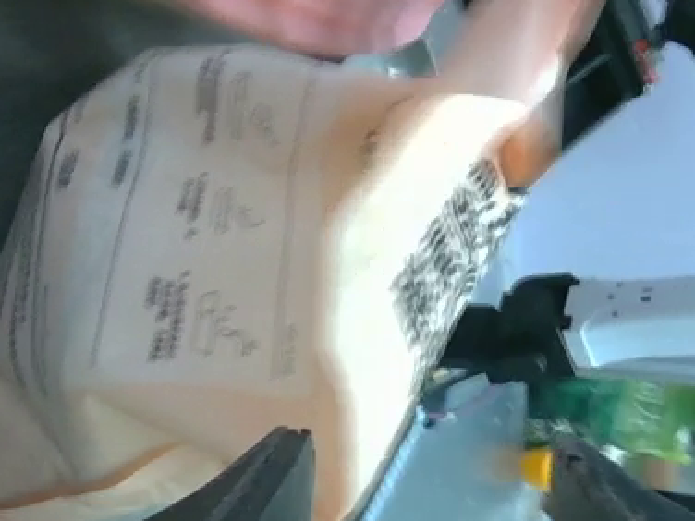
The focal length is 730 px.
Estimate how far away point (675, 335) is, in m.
0.557
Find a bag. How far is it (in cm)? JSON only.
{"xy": [256, 230], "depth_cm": 20.2}
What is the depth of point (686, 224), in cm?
85.3
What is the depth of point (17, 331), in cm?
22.0
